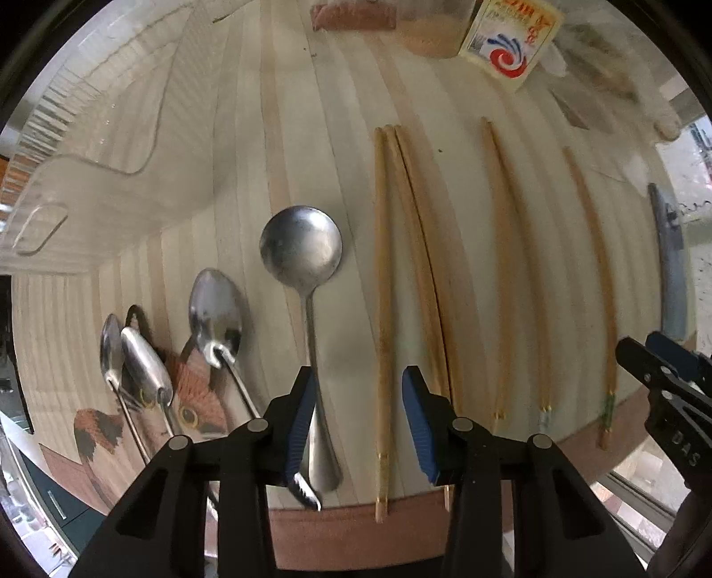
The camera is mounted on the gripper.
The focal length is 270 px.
### Between the spot at pixel 283,424 and the round spoon @ 306,285, which is further from where the shot was taken? Answer in a sentence.
The round spoon @ 306,285 is the more distant one.

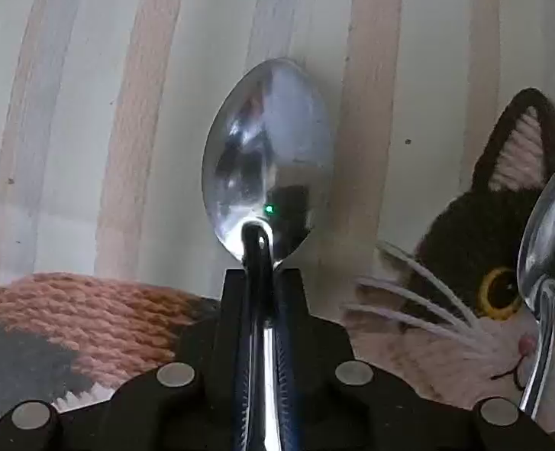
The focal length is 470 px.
### Between the spot at pixel 543,389 and the spot at pixel 207,416, which is further from where the shot was taken? Answer in a sentence.
The spot at pixel 543,389 is the more distant one.

